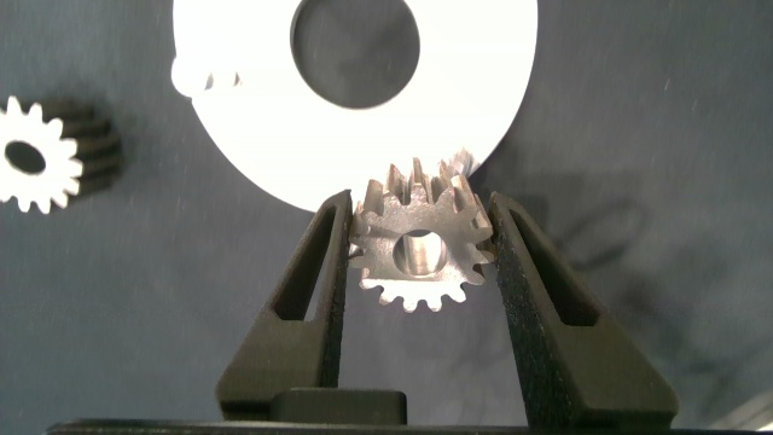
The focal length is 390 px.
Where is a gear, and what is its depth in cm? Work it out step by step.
Location: (443, 236)
Opposite edges: (422, 170), (422, 299)
Size in the image = 299 - 170 = 129 px
True size ≈ 3.9 cm
Distance from the camera = focal length × true size / size in the image = 390 × 3.9 / 129 = 11.8 cm
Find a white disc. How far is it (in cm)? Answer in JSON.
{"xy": [309, 146], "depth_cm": 16.2}
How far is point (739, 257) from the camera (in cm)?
18.5
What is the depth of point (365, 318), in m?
0.197
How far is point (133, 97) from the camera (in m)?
0.160
